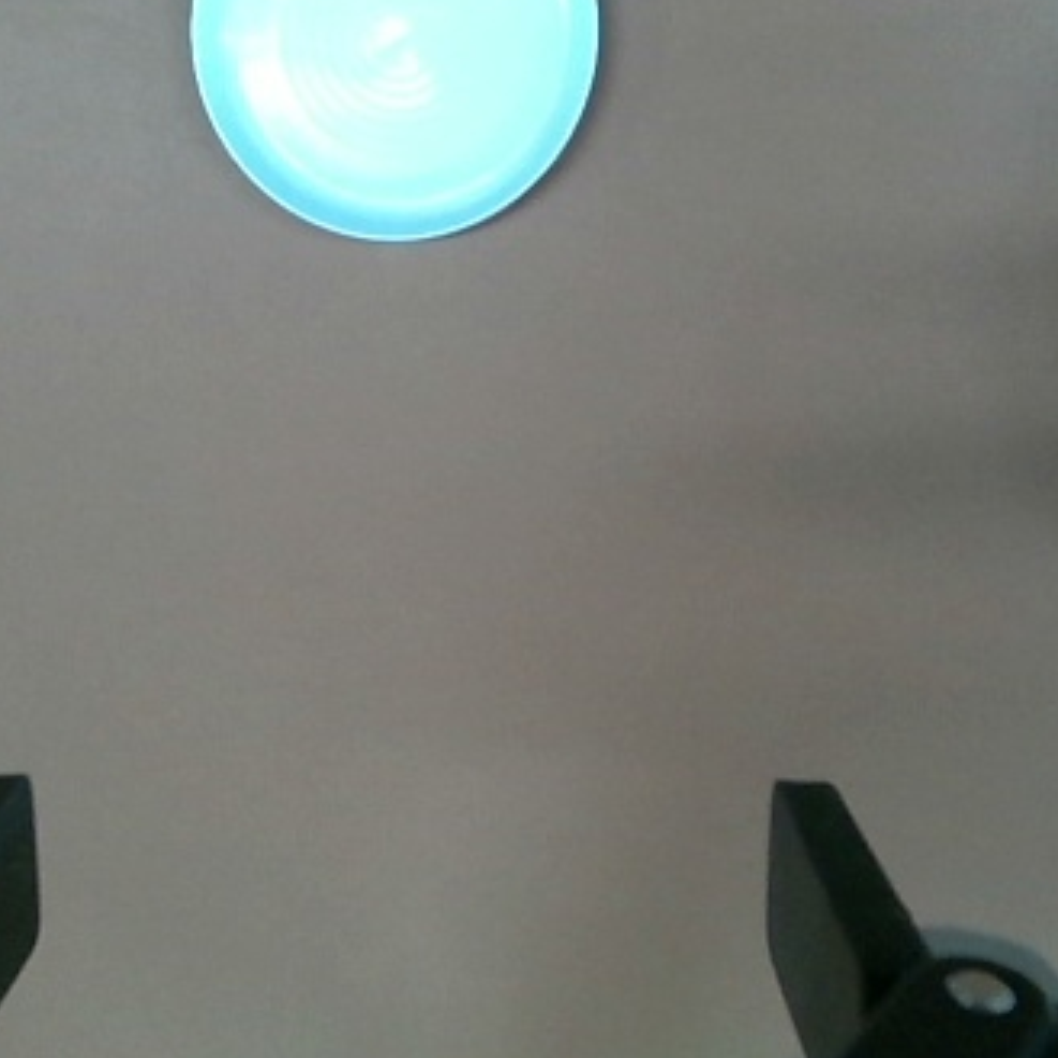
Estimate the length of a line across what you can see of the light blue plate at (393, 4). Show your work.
True size: about 18.4 cm
Opposite edges: (191, 28), (596, 28)
Size in the image = 596 - 191 = 405 px
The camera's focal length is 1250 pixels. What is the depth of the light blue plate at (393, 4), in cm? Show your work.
Depth = focal length * true size / size in the image = 1250 * 18.4 / 405 = 56.8 cm
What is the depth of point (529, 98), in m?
0.570
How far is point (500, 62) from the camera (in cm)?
56.9
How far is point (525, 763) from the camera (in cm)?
63.5
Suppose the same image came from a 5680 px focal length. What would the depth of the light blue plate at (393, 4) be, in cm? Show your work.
Depth = focal length * true size / size in the image = 5680 * 18.4 / 405 = 258.1 cm
